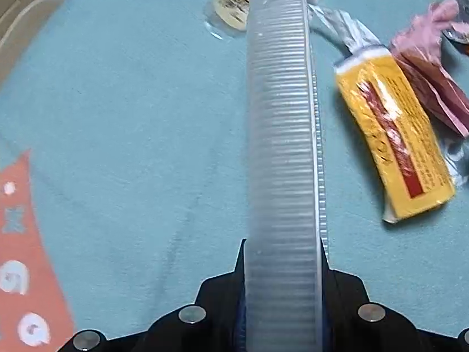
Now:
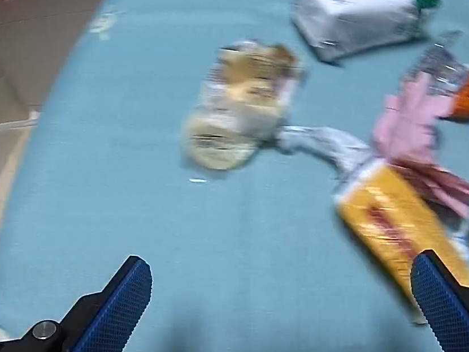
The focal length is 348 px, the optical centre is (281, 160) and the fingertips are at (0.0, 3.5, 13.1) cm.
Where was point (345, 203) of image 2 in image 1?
[342, 75]
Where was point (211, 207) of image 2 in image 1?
[218, 55]
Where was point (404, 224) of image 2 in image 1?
[393, 107]
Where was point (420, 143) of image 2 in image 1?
[430, 42]
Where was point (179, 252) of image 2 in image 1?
[176, 84]
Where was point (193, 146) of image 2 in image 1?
[220, 4]
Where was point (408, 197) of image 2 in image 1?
[405, 89]
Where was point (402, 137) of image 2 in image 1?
[414, 38]
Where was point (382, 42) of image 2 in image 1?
out of view
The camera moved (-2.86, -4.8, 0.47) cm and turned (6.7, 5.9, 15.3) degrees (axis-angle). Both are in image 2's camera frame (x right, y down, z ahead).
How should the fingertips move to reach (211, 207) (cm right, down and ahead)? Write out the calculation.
Same point in image 1: (218, 55)
Lens distortion: small
Corrected for the turn = (218, 55) rotated by (-6.7, -5.9, -15.3) degrees = (162, 120)
Shift in y = 120 - 207 = -87 px
Pixels from centre = 120 - 160 = -40 px
Depth = (focal length * move down - pixels from centre * move ahead) / shift = (348 * (-4.8) - (-40) * 0.47) / (-87) = (-1670.4 - (-18.8)) / (-87) = -1651.6 / (-87) = 19.0 cm
Right of the camera = (x - centre x) * depth / focal length = (211 - 281) * 19.0 / 348 = -3.8 cm
Down from the camera = (y - centre y) * depth / focal length = (207 - 160) * 19.0 / 348 = 2.6 cm
Offset = (right, down, depth) - fingertips = (-3.8, 2.6, 19.0) - (0.0, 3.5, 13.1) = (-3.8, -0.9, 5.9) cm
Between the fingers? no
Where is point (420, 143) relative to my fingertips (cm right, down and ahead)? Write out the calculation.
Same point in image 1: (430, 42)
Lens distortion: too large to triangulate
Depth by eye: about 17.2 cm
Right of the camera: about 7.3 cm
Down from the camera: about -0.9 cm
Offset = (right, down, depth) - fingertips = (7.3, -0.9, 17.2) - (0.0, 3.5, 13.1) = (7.3, -4.4, 4.1) cm
Between the fingers? no
